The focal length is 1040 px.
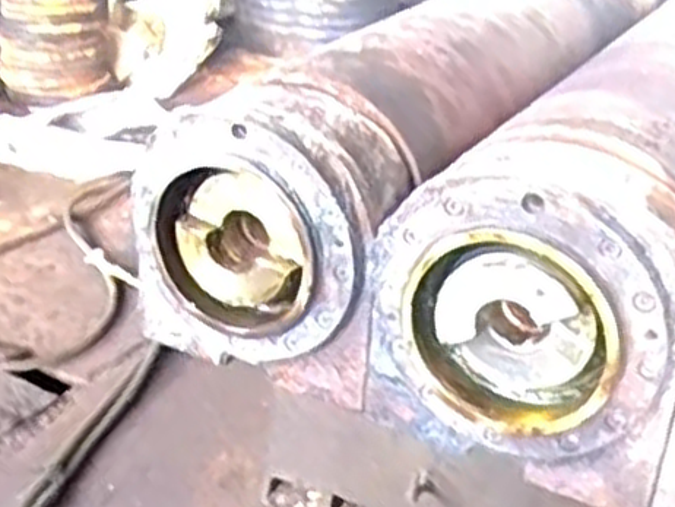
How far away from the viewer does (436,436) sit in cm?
80.9

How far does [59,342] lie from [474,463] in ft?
2.372

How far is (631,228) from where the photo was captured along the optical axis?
67.3 centimetres

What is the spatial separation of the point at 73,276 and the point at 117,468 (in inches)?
21.56

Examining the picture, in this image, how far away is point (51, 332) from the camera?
1610 mm

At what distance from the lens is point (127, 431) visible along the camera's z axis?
4.793 feet

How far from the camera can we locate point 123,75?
2.460 m

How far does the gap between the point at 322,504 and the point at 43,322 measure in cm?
56.0

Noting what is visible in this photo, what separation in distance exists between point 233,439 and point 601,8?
745 mm

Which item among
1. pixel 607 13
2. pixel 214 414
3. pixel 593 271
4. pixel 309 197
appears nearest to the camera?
pixel 593 271

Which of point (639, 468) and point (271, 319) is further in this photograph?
point (271, 319)

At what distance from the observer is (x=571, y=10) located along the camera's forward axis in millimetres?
1202

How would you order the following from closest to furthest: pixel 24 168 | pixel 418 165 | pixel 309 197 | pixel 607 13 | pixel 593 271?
pixel 593 271
pixel 309 197
pixel 418 165
pixel 607 13
pixel 24 168

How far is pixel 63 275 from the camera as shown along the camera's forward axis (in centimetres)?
182.7

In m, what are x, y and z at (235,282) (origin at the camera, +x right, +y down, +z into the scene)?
(-0.080, 0.023, 0.823)

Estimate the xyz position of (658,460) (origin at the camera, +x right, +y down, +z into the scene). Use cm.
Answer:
(21.9, 14.2, 72.9)

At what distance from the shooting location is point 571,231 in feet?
2.221

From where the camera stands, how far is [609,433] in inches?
28.19

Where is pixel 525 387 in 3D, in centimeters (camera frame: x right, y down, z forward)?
(13.4, 9.6, 75.5)

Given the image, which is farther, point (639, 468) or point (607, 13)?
point (607, 13)

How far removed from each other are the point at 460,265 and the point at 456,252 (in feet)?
0.036

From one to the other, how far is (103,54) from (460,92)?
1570 millimetres

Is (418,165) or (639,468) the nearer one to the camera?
(639,468)
